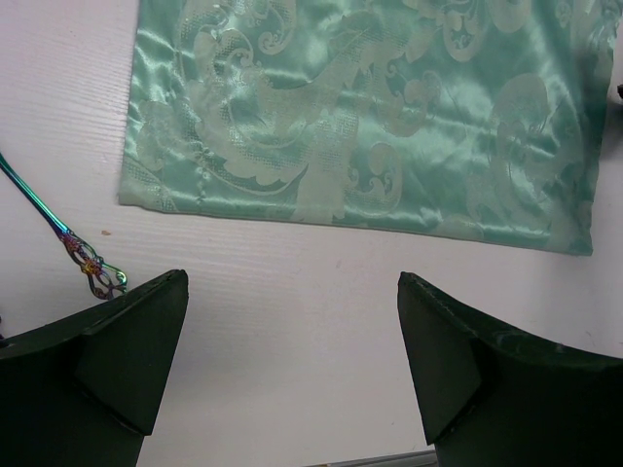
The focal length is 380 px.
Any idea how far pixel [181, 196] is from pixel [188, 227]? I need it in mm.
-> 27 millimetres.
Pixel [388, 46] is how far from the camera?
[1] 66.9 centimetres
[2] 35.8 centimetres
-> 2
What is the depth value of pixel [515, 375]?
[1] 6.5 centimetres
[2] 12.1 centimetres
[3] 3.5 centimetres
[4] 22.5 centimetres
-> 1
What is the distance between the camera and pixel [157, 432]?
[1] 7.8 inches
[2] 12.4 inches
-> 2
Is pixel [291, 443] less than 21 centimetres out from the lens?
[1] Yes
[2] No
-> 2
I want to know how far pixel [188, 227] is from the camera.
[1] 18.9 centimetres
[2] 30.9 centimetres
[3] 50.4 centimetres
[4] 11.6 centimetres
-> 2
